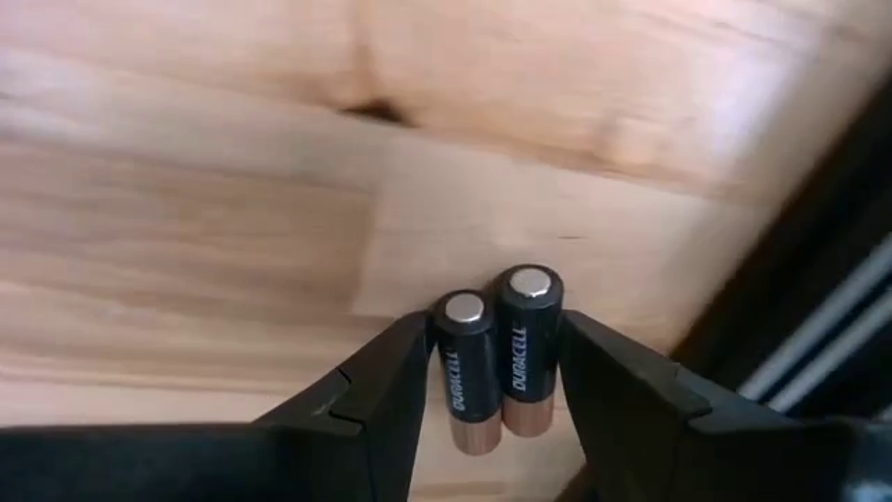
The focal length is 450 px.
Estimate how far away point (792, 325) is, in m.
0.108
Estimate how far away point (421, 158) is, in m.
0.088
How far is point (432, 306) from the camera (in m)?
0.111
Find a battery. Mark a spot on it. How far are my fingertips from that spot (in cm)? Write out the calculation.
Where the fingertips would meet: at (496, 330), depth ≈ 10.9 cm
Battery: at (463, 320), depth ≈ 9.7 cm
Ahead = object depth - fingertip depth = 9.7 - 10.9 = -1.2 cm
Right of the fingertips ≈ -0.8 cm
Down from the fingertips ≈ -0.4 cm
Straight-line distance = sqrt(ahead^2 + right^2 + down^2) = sqrt((-1.2)^2 + (-0.8)^2 + (-0.4)^2) = 1.5 cm
